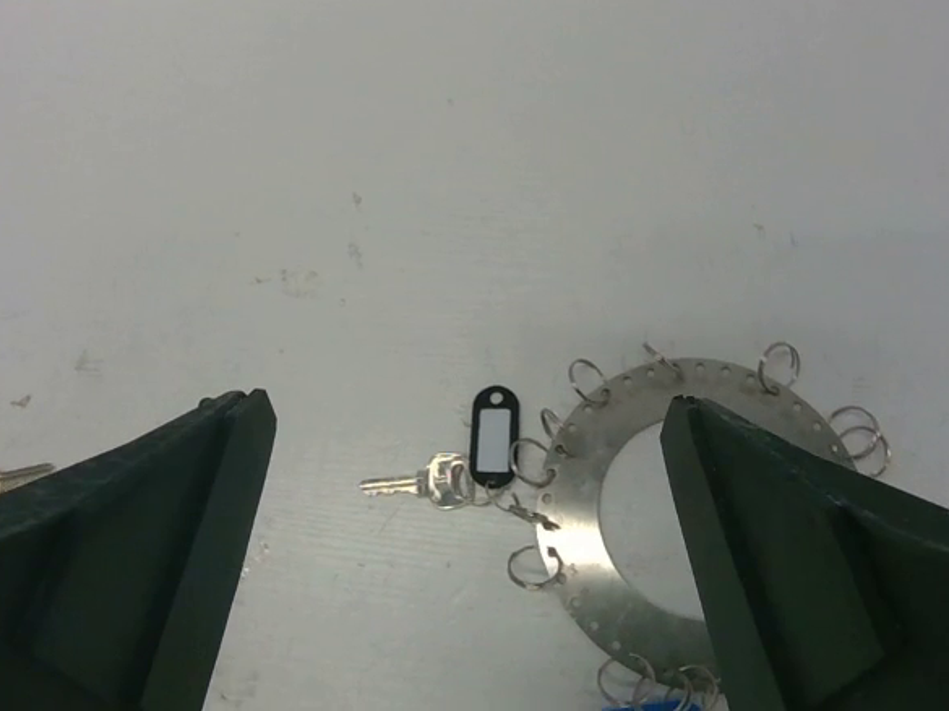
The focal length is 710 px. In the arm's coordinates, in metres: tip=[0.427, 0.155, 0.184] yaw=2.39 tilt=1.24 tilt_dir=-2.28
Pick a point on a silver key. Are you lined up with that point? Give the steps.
Silver key: at (435, 484)
Going straight down, the gripper lands at: (529, 504)
Gap right in the picture ≈ -0.044 m
Gap up in the picture ≈ 0.010 m
Picture right, in the arm's axes = (cos(yaw), sin(yaw)) = (cos(2.39), sin(2.39)) = (-0.731, 0.683)
Picture up, in the arm's axes = (-sin(yaw), cos(yaw)) = (-0.683, -0.731)
Move = gap right · picture right + gap up · picture up = -0.044 · (-0.731, 0.683) + 0.010 · (-0.683, -0.731) = (0.025, -0.037) m
New position = tip + move = (0.427, 0.155) + (0.025, -0.037) = (0.452, 0.118) m
Distance to move = √(0.025² + (-0.037)²) = 0.045 m
Lined up (within 0.02 m)? 0.045 ≥ 0.02, so no
